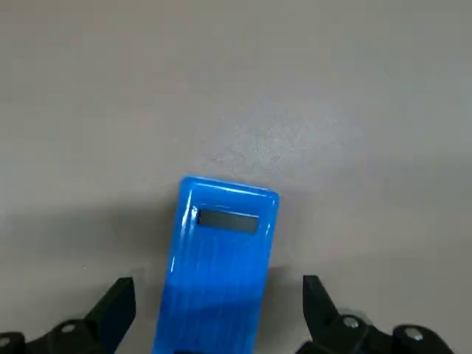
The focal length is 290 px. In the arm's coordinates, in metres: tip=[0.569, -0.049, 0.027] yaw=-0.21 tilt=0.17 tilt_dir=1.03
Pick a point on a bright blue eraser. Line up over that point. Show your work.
Bright blue eraser: at (222, 258)
Spot straight below the gripper: (221, 278)
Error right in the image ≈ 0.000 m
Error up in the image ≈ 0.014 m
Image right, in the arm's axes = (cos(yaw), sin(yaw)) = (cos(-0.21), sin(-0.21)) = (0.978, -0.208)
Image up, in the arm's axes = (-sin(yaw), cos(yaw)) = (0.208, 0.978)
Move = error right · image right + error up · image up = 0.000 · (0.978, -0.208) + 0.014 · (0.208, 0.978) = (0.003, 0.014) m
New position = tip + move = (0.569, -0.049) + (0.003, 0.014) = (0.572, -0.035) m
Distance to move = √(0.003² + 0.014²) = 0.014 m
Lined up before moving (within 0.02 m)? 0.014 < 0.02, so yes
